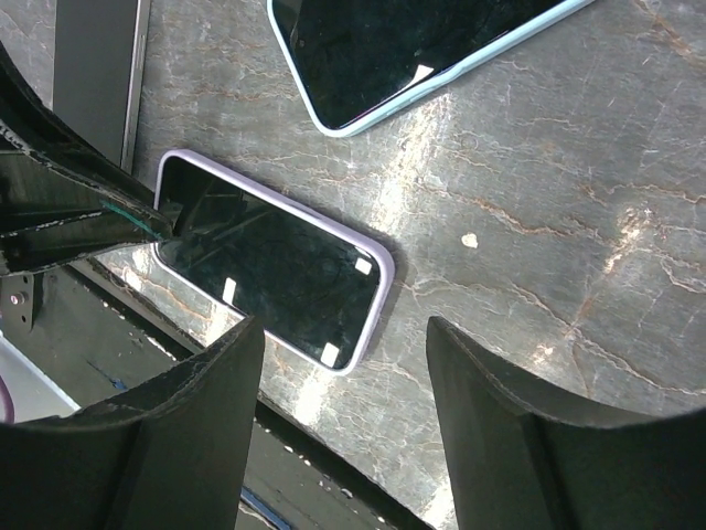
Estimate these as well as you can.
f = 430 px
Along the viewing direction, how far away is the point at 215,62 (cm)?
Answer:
22.7 cm
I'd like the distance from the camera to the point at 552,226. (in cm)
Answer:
17.2 cm
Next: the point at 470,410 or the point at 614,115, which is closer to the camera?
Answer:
The point at 470,410
